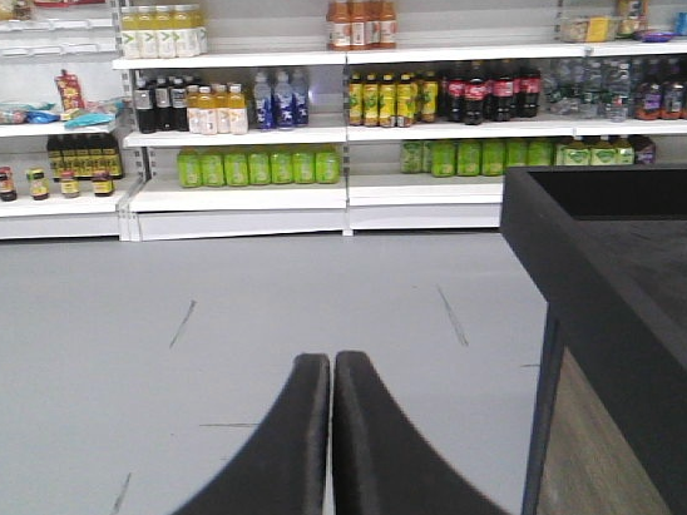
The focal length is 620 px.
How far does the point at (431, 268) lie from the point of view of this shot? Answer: 7 feet
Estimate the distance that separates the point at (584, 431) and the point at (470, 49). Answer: 6 feet
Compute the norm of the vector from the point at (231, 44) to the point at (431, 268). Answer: 4 feet
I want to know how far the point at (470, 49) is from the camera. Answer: 8 feet
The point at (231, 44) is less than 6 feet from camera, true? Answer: nope
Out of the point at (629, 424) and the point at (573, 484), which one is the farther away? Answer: the point at (573, 484)
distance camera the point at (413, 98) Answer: 8 feet
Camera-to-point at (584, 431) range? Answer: 3 feet
